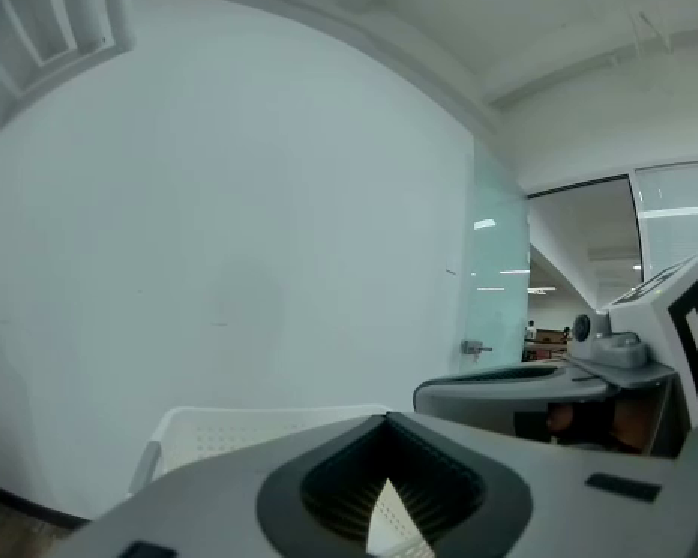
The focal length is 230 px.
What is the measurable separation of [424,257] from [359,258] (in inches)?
14.77

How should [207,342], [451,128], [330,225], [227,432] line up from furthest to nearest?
[451,128] → [330,225] → [207,342] → [227,432]

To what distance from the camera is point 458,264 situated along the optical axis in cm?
122.7

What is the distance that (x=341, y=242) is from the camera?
909 millimetres

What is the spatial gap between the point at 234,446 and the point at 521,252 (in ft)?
6.63

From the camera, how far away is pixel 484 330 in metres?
1.21

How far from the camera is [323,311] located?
0.86m

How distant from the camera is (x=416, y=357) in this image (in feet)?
3.46

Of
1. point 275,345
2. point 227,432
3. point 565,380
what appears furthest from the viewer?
point 275,345

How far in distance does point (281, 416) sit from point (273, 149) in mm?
867

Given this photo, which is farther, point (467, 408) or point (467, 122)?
point (467, 122)

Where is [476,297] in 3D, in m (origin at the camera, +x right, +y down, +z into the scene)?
(0.747, 0.102, 1.194)

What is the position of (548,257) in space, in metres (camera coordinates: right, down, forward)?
(2.602, -0.354, 2.310)

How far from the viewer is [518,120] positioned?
1731 mm

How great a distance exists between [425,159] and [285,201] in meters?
0.82

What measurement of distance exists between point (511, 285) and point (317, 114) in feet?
5.24

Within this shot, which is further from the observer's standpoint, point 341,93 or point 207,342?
point 341,93

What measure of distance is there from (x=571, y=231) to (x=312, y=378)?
3.66 meters

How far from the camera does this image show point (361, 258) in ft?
3.10

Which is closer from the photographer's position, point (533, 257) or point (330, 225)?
point (330, 225)

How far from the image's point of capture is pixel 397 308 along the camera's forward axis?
3.327 ft

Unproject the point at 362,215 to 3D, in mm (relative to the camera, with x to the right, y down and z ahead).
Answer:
(54, -273, 957)

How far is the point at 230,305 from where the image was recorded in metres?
0.72
